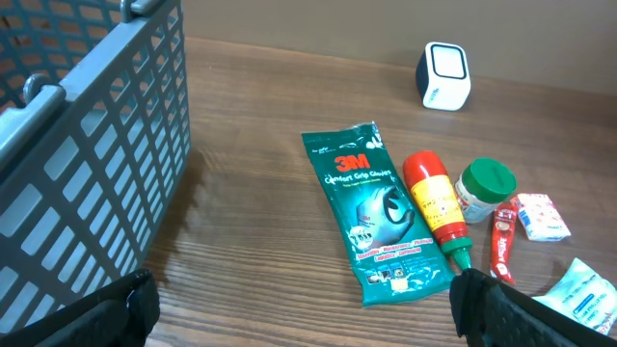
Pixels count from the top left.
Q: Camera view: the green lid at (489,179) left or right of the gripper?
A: right
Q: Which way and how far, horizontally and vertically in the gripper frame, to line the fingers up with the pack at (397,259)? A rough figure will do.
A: 0.11 m to the right, then 0.20 m down
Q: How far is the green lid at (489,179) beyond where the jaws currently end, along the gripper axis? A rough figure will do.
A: 0.31 m
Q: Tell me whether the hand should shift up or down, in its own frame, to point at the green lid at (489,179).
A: down
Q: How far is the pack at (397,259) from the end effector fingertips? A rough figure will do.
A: 0.33 m
